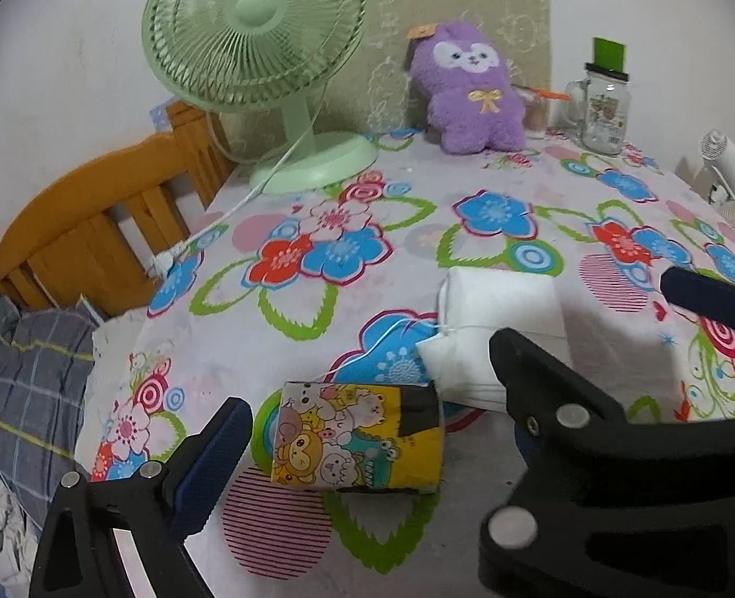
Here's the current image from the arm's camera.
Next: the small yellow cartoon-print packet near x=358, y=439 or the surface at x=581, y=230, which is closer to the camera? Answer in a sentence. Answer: Between the small yellow cartoon-print packet near x=358, y=439 and the surface at x=581, y=230, the one more in the foreground is the small yellow cartoon-print packet near x=358, y=439.
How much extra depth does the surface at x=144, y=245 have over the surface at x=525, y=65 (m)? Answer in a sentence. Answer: The range offset of the surface at x=144, y=245 beyond the surface at x=525, y=65 is 0.162 metres.
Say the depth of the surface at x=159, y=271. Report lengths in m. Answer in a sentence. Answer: Seen from the camera, the surface at x=159, y=271 lies at a depth of 0.287 metres.
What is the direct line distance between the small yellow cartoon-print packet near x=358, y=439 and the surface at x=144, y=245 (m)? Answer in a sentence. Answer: Going straight from the small yellow cartoon-print packet near x=358, y=439 to the surface at x=144, y=245 covers 0.658 metres.
